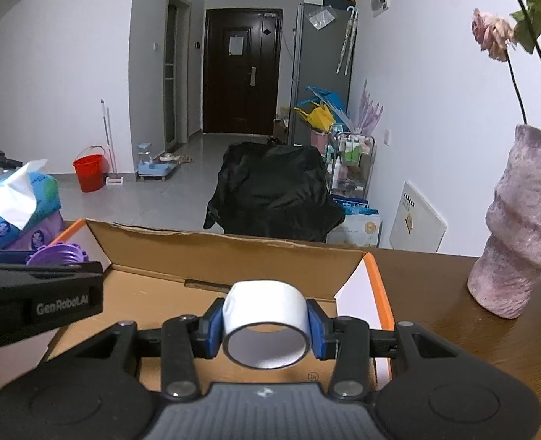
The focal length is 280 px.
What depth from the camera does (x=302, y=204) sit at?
50.67 inches

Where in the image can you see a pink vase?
(524, 226)

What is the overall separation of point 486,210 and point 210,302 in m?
0.775

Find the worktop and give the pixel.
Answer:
(437,287)

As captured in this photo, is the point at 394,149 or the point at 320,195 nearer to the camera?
the point at 320,195

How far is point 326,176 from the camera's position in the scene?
1.828m

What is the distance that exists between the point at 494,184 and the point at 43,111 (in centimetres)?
347.1

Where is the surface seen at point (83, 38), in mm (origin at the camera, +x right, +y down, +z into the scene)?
(-1704, -1717, 1789)

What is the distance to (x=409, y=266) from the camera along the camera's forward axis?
36.8cm

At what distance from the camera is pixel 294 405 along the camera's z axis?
0.161 ft

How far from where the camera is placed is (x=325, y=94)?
228.1cm

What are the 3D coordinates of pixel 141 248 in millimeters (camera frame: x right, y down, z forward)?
(-146, 31, 297)

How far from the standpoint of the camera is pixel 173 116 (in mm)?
3363

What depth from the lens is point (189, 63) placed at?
11.174ft

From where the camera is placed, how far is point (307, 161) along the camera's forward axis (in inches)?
52.14

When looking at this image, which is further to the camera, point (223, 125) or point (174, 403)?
point (223, 125)

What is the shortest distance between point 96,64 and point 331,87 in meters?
2.213

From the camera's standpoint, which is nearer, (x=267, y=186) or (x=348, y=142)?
(x=267, y=186)

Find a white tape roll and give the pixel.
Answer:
[265,324]

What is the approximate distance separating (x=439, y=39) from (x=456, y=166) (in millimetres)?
557
